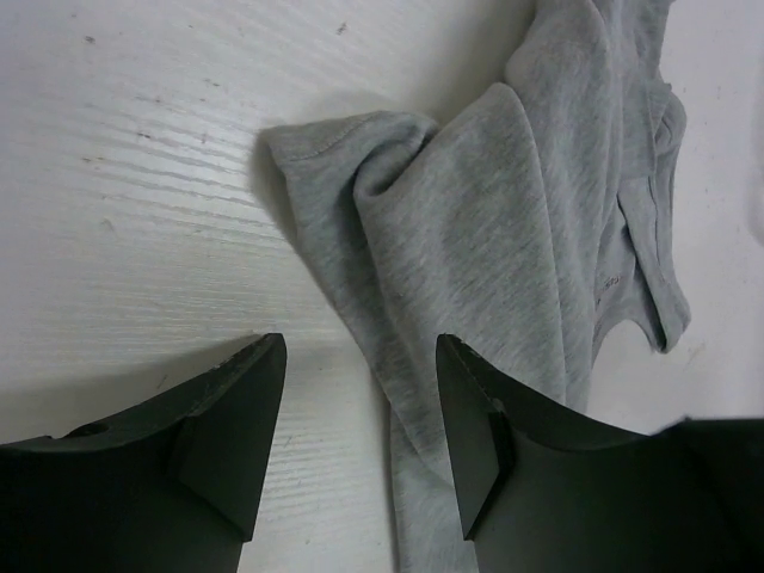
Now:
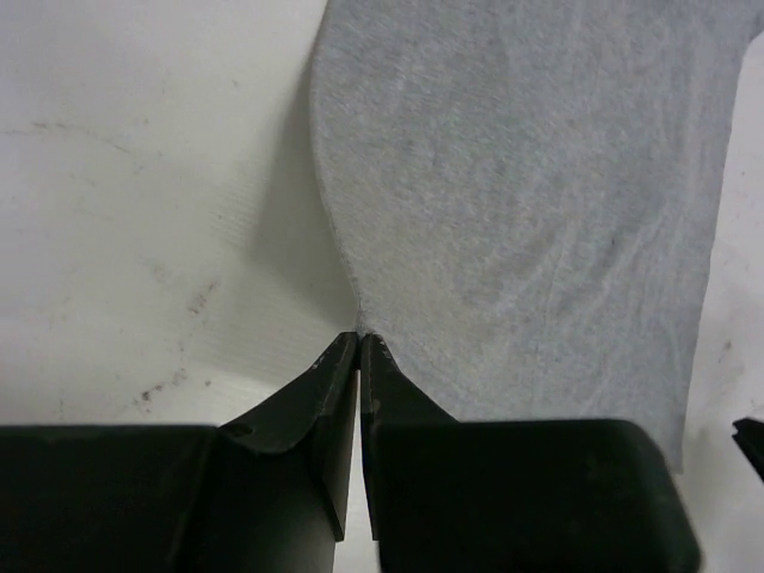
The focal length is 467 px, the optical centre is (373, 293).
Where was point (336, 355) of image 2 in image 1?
on the gripper
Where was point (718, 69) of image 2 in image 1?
out of view
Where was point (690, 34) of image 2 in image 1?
out of view
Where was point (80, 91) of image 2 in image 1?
out of view
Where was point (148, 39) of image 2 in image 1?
out of view
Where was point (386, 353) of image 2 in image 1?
on the gripper
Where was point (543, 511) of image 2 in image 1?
on the gripper
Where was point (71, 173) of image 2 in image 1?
out of view
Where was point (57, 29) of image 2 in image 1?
out of view
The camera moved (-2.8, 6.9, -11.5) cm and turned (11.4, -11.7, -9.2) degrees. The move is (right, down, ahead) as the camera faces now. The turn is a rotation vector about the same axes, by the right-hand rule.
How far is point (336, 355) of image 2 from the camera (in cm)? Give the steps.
Same point in image 1: it moves with the camera, so can't triangulate
Estimated depth ~ 12.2 cm
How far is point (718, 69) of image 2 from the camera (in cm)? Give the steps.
Same point in image 1: out of view, so can't triangulate
Estimated depth ~ 40.1 cm
